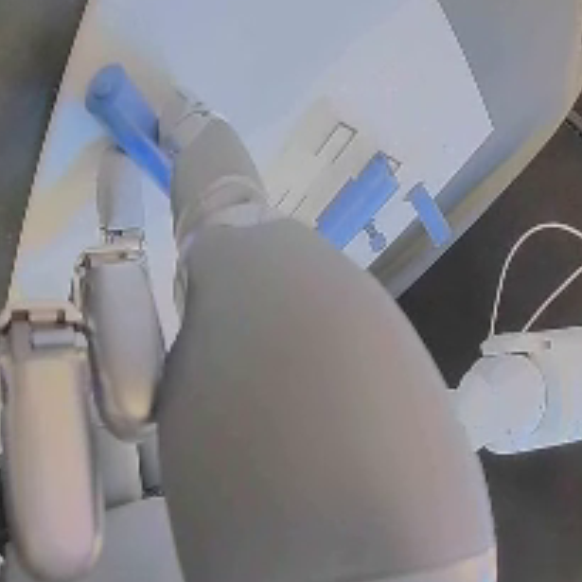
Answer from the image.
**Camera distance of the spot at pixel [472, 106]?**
I'd say 28.5 cm.

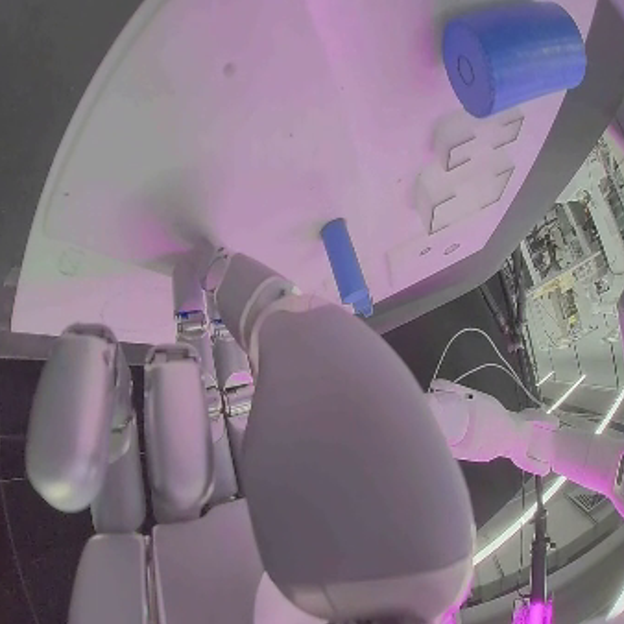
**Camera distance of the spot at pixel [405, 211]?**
I'd say 18.3 cm.

